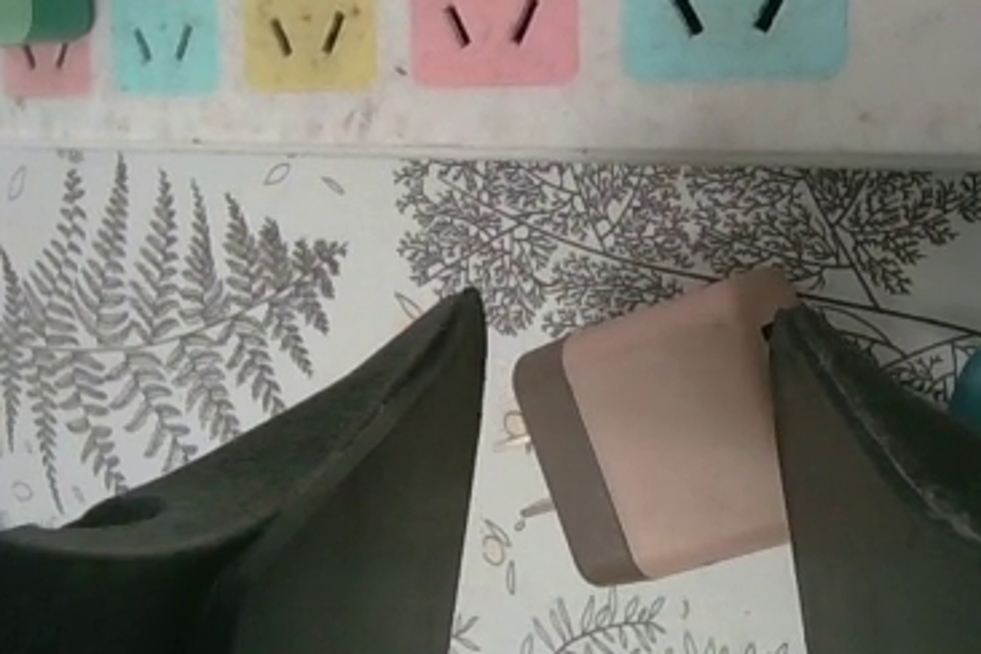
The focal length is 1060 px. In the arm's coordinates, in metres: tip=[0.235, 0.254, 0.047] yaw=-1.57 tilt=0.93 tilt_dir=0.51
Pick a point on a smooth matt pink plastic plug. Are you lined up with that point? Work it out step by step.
Smooth matt pink plastic plug: pixel (660, 424)
Spot straight below the gripper: (673, 313)
Error right in the image ≈ -0.002 m
Error up in the image ≈ -0.017 m
Image right, in the arm's axes = (cos(yaw), sin(yaw)) = (cos(-1.57), sin(-1.57)) = (0.001, -1.000)
Image up, in the arm's axes = (-sin(yaw), cos(yaw)) = (1.000, 0.001)
Move = error right * image right + error up * image up = -0.002 * (0.001, -1.000) + (-0.017) * (1.000, 0.001) = (-0.017, 0.002) m
Goal = tip + move = (0.235, 0.254) + (-0.017, 0.002) = (0.218, 0.256) m
Length of the move = sqrt((-0.017)^2 + 0.002^2) = 0.017 m
Lined up (within 0.02 m)? 0.017 < 0.02, so yes
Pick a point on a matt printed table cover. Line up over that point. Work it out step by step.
Matt printed table cover: pixel (180, 309)
Spot straight below the gripper: (673, 313)
Error right in the image ≈ -0.156 m
Error up in the image ≈ -0.021 m
Image right, in the arm's axes = (cos(yaw), sin(yaw)) = (cos(-1.57), sin(-1.57)) = (0.001, -1.000)
Image up, in the arm's axes = (-sin(yaw), cos(yaw)) = (1.000, 0.001)
Move = error right * image right + error up * image up = -0.156 * (0.001, -1.000) + (-0.021) * (1.000, 0.001) = (-0.021, 0.156) m
Goal = tip + move = (0.235, 0.254) + (-0.021, 0.156) = (0.214, 0.410) m
Length of the move = sqrt((-0.021)^2 + 0.156^2) = 0.157 m
Already lined up (within 0.02 m)? 0.157 >= 0.02, so no
